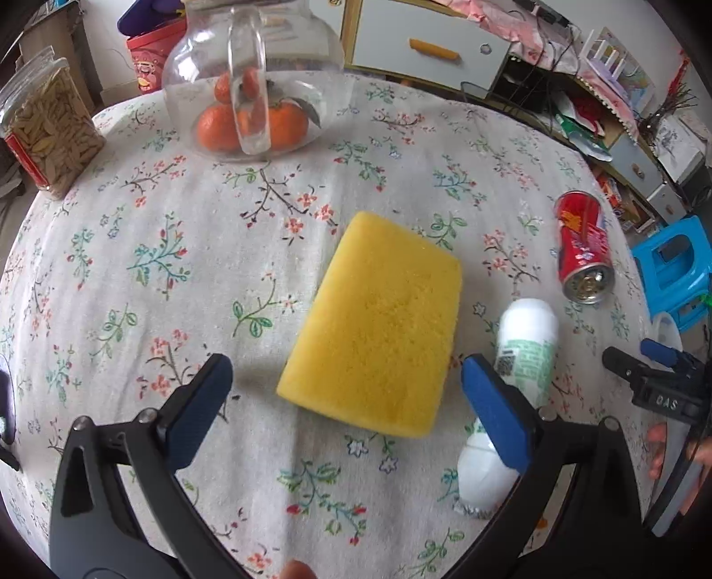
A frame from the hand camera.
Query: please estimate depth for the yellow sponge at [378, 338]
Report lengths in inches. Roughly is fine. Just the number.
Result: 4
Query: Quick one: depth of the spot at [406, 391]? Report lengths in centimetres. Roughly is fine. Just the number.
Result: 9
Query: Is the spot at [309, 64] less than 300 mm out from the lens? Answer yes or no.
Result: Yes
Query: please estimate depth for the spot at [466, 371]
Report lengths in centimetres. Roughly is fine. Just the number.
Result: 11
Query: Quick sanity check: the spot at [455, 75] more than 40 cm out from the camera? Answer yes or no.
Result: Yes
